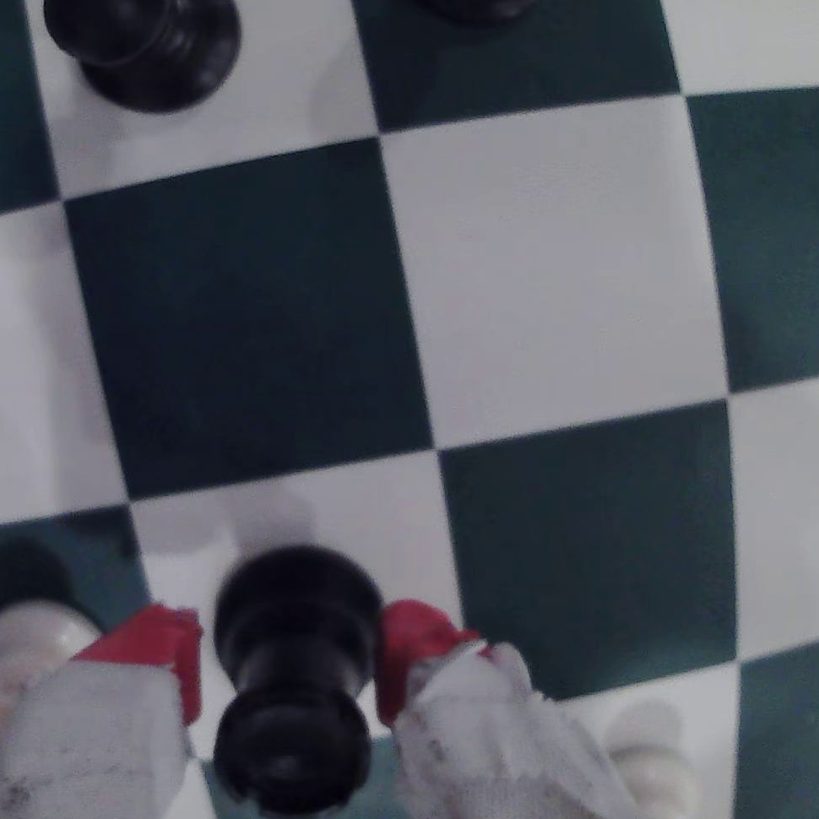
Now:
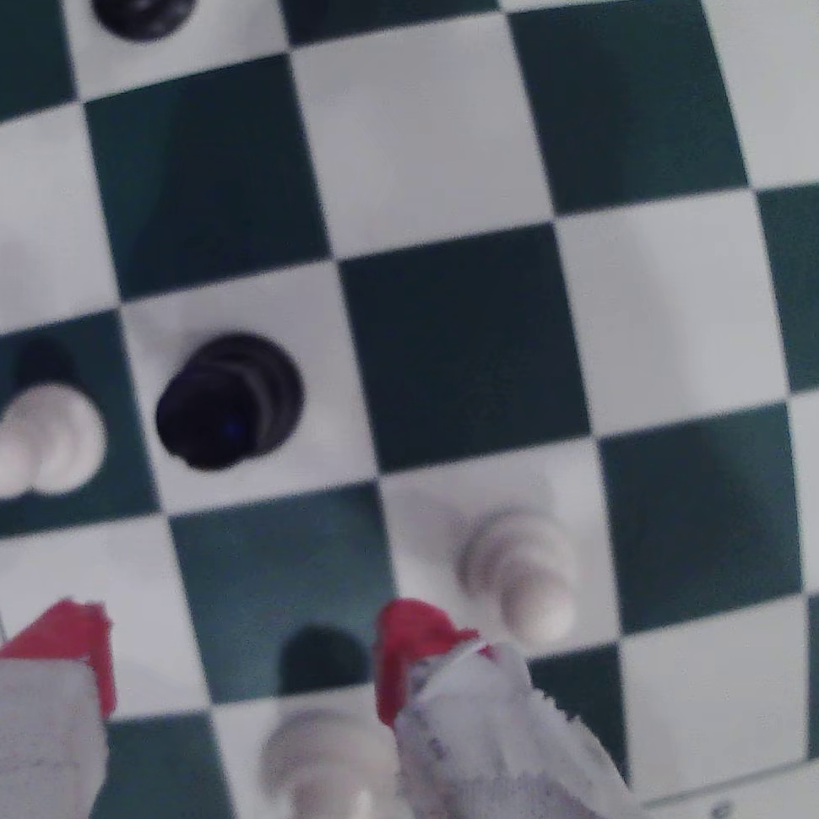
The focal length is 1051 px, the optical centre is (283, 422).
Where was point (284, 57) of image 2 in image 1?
[370, 144]
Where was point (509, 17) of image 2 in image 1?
[690, 103]
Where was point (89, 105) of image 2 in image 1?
[73, 205]
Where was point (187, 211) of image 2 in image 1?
[226, 373]
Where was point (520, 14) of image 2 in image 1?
[704, 100]
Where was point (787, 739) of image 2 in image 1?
out of view
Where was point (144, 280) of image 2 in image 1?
[164, 469]
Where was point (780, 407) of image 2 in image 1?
out of view
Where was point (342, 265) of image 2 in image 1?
[446, 456]
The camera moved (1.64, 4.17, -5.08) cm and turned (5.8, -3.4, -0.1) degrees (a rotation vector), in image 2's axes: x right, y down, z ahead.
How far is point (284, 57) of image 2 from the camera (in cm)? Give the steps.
In image 1: (370, 144)
Lens distortion: too large to triangulate
Estimated depth ≈ 16.6 cm
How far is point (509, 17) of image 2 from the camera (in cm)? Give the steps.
In image 1: (690, 103)
Lens distortion: too large to triangulate
Estimated depth ≈ 16.0 cm
